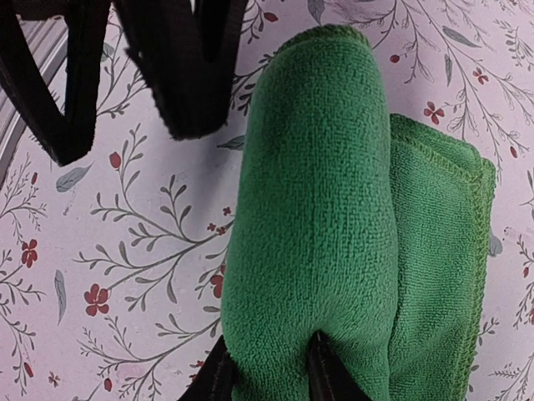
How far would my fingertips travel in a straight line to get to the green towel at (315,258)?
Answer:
About 1.7 inches
